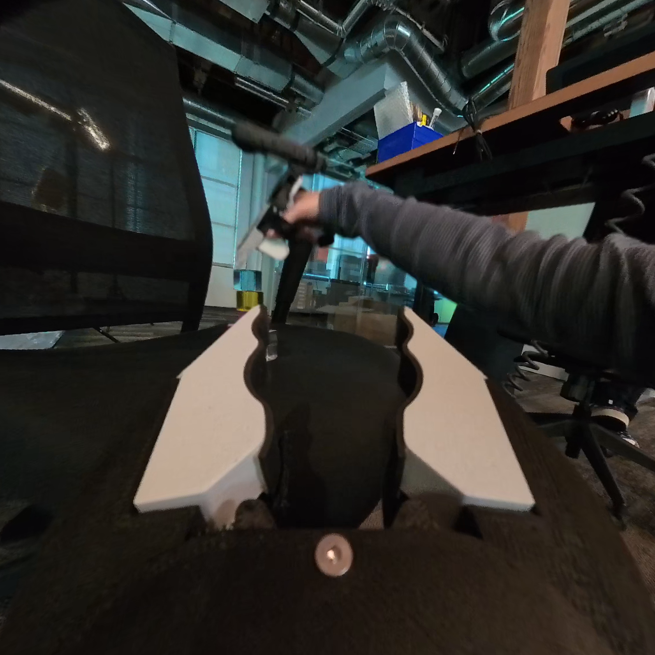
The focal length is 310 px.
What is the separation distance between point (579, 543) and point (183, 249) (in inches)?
27.11

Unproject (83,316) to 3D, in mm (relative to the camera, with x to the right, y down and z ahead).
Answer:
(-372, -15, 494)

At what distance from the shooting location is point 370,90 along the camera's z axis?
3.086m

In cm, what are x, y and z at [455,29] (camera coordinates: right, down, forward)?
(116.8, -271.0, 295.5)

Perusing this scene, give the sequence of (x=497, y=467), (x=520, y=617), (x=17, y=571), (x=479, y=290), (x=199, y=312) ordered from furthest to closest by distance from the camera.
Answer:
(x=199, y=312) → (x=17, y=571) → (x=479, y=290) → (x=497, y=467) → (x=520, y=617)

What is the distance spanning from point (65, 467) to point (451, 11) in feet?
13.673

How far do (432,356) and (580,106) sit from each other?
0.973 metres

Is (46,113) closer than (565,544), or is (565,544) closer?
(565,544)

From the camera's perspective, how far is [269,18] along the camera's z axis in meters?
3.189

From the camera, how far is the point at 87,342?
2.240 meters

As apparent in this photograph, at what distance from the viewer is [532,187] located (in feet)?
3.600

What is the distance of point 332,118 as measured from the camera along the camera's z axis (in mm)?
3695

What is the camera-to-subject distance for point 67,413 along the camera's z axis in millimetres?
194

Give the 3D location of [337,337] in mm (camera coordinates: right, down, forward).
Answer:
(19, 20, 593)

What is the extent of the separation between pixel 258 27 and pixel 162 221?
3.930 metres

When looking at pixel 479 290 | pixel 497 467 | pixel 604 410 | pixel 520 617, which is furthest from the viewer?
pixel 604 410

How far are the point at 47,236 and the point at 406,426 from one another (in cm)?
54.4

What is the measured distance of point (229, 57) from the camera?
3328 millimetres

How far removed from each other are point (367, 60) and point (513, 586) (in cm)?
386.8

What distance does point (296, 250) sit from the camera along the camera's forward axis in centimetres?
63.8

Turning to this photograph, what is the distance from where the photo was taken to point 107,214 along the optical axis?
49.9 cm

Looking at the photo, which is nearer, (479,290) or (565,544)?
(565,544)

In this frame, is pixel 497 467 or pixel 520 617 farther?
pixel 497 467
